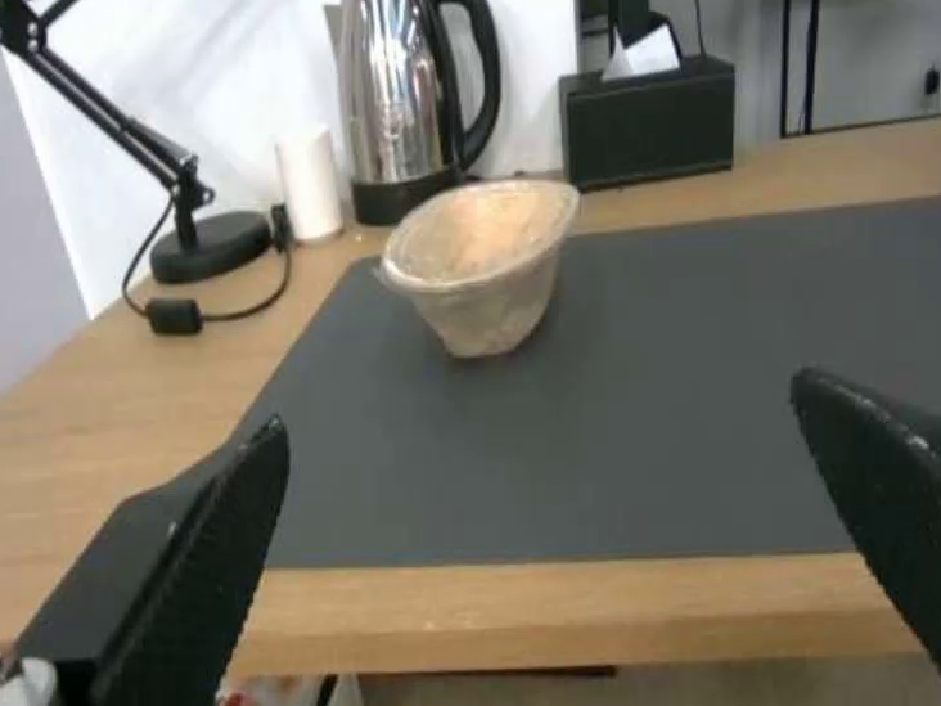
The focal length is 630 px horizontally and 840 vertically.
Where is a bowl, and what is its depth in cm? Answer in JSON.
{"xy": [460, 237], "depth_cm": 56.0}
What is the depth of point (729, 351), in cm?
42.6
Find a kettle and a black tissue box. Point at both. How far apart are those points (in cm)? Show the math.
Kettle: at (414, 149), depth ≈ 76.1 cm
Black tissue box: at (649, 127), depth ≈ 75.7 cm
Difference across the image ≈ 28.4 cm
Depth difference = 76.1 - 75.7 = 0.4 cm
Distance = √(difference across the image² + depth difference²) = √(28.4² + 0.4²) = 28.4 cm
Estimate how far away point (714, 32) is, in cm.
269.6
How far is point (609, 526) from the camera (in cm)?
31.1
